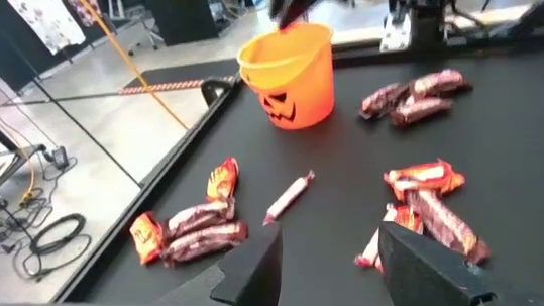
Operator: Would the orange-red packet located at column 222, row 180 need a longer hook than the brown-red candy bar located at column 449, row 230 to pull it in to the camera?
Robot: yes
Operator: Which side of the brown-red candy bar is its far side from the gripper, left or right, as the camera sees it?
Robot: right
Operator: If this photo were rotated 180 degrees, which would then sit nearer the bottom edge, the brown-red candy bar or the orange-red packet located at column 222, row 180?
Robot: the orange-red packet
Operator: If a cursor moved straight across the picture from right to left, would it pass the brown-red candy bar before the orange-red packet located at column 222, row 180?
Robot: yes
Operator: Towing the orange-red packet located at column 222, row 180 and the brown-red candy bar away from the lens together, is the brown-red candy bar the trailing one?
Robot: yes
